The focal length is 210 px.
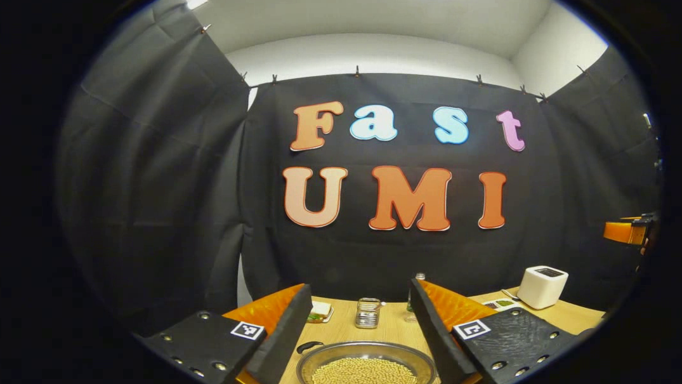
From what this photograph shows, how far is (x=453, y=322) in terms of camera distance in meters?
0.066

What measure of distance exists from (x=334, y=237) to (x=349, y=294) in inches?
13.17

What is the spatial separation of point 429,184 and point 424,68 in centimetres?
90.2

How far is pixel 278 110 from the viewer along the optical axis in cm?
105.0

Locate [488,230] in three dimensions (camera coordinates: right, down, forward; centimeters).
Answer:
(63.8, 19.9, 70.0)

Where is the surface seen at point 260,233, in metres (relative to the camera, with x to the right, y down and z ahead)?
(-0.416, 0.242, 0.968)

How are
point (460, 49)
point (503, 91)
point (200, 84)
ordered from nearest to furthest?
point (200, 84)
point (503, 91)
point (460, 49)

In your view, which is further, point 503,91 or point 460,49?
point 460,49

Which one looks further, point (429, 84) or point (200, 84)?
point (429, 84)

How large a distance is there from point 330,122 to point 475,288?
1.175m

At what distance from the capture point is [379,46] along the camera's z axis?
113.0cm

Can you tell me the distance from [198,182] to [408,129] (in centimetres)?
97.9

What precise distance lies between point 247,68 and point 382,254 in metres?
1.888

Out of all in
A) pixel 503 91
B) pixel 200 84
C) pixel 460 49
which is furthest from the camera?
pixel 460 49

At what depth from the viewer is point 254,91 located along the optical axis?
1073mm

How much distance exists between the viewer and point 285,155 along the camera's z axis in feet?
3.431

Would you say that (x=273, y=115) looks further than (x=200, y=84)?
Yes

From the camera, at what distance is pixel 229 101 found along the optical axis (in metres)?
0.841

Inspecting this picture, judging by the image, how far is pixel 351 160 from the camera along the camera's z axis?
949 mm

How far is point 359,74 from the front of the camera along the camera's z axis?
102.3 centimetres

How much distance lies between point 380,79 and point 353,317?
4.377 ft

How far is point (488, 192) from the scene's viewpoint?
72.4 cm

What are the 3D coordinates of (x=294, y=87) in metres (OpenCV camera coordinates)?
(-0.293, -0.702, 1.039)
